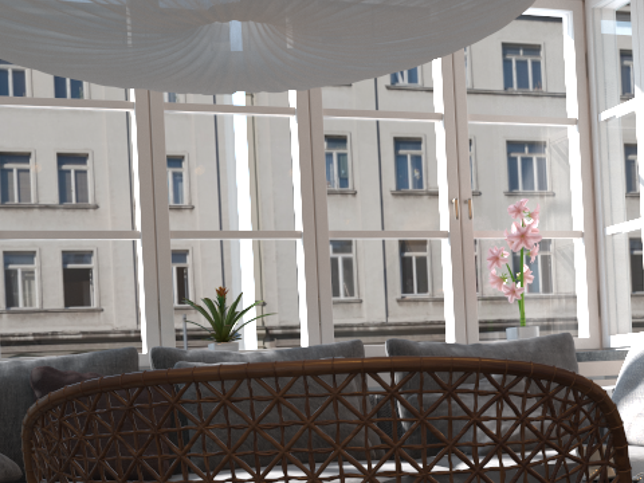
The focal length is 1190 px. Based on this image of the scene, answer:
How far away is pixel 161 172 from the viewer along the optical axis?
4976 mm

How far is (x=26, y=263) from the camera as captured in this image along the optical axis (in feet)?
194

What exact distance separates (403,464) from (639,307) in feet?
155

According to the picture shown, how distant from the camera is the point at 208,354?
4355mm

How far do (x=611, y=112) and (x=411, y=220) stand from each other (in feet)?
164

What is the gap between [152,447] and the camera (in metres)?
3.92

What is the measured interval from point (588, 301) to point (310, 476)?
4.53m

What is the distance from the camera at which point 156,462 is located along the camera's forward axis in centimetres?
388

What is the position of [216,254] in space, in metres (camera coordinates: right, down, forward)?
(-5.12, 0.66, 58.55)

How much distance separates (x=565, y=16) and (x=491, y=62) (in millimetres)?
21218

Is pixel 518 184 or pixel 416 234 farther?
pixel 518 184

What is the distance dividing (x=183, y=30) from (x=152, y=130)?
8.02 feet

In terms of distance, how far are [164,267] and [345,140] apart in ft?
169

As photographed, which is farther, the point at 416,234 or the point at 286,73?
the point at 416,234

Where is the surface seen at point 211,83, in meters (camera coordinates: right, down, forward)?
(-0.27, -0.38, 2.95)

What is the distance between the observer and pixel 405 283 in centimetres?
5489

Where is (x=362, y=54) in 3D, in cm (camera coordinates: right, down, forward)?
(9, -42, 276)

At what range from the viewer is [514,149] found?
5489 cm

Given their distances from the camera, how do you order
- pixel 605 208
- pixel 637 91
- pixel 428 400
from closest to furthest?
pixel 428 400, pixel 637 91, pixel 605 208

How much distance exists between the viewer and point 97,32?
2.53 m

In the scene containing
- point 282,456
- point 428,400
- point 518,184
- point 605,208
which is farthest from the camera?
point 518,184

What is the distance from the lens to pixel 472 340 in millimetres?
5305

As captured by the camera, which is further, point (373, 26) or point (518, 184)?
point (518, 184)
